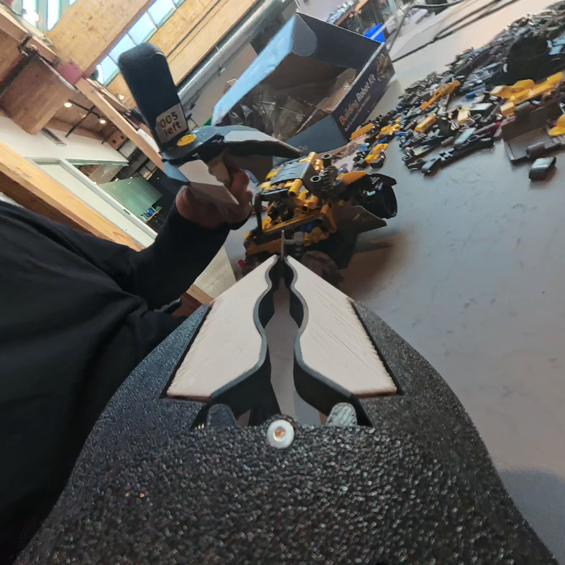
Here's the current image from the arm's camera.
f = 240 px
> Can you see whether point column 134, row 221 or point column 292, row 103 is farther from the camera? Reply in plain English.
point column 134, row 221
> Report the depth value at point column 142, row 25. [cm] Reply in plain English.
Depth: 481.4cm.
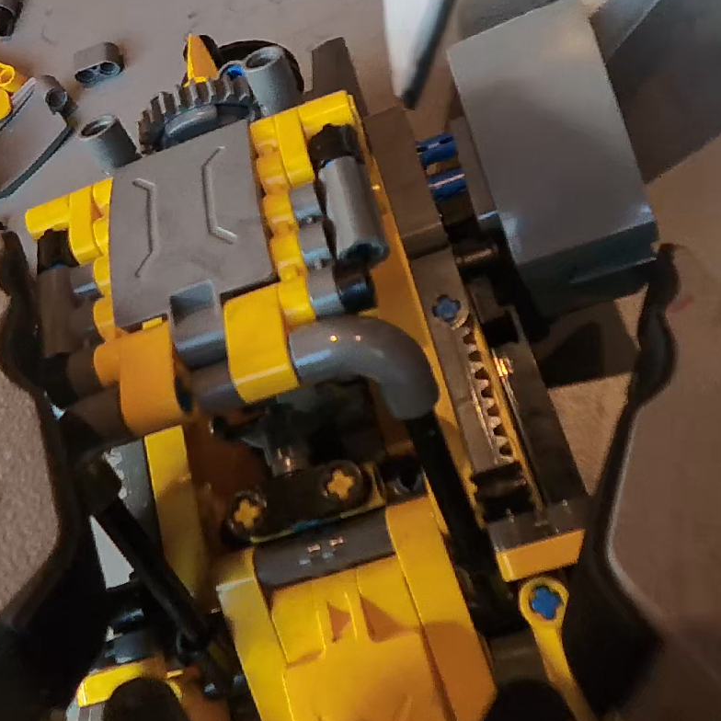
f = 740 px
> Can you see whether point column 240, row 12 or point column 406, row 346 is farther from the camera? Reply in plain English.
point column 240, row 12
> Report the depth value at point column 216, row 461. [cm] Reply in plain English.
Depth: 13.2cm.
